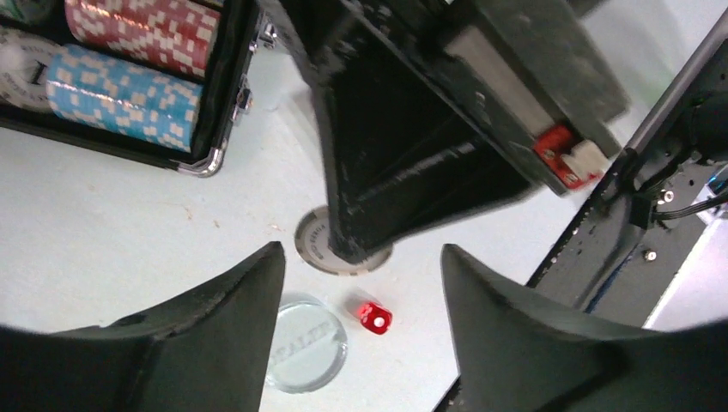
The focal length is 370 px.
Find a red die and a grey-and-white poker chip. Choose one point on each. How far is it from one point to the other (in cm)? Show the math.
Red die: pixel (375, 317), depth ≈ 26.1 cm
Grey-and-white poker chip: pixel (28, 51), depth ≈ 19.2 cm
Gap in the image plane ≈ 24.3 cm
Depth gap = 26.1 - 19.2 = 6.9 cm
Total distance = √(gap in the image plane² + depth gap²) = √(24.3² + 6.9²) = 25.3 cm
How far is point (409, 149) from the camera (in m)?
0.106
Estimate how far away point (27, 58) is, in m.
0.191
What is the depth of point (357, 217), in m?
0.127
